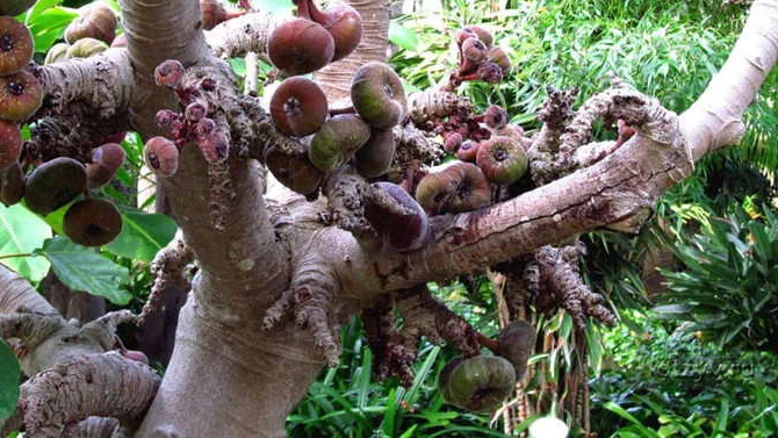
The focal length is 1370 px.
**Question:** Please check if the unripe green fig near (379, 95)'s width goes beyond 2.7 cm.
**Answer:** yes

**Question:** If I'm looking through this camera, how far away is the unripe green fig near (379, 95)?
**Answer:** 109.9 cm from the camera.

